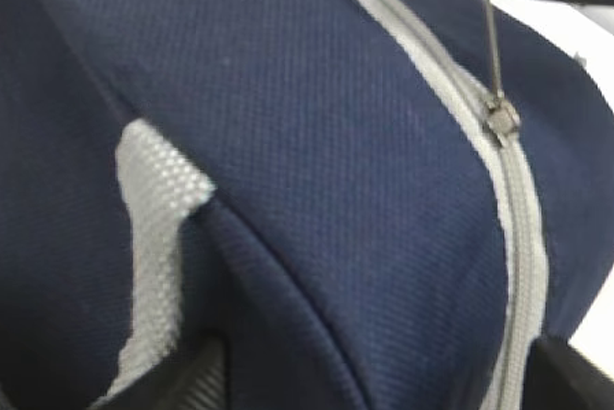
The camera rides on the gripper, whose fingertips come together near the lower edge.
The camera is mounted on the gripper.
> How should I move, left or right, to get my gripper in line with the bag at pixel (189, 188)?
left
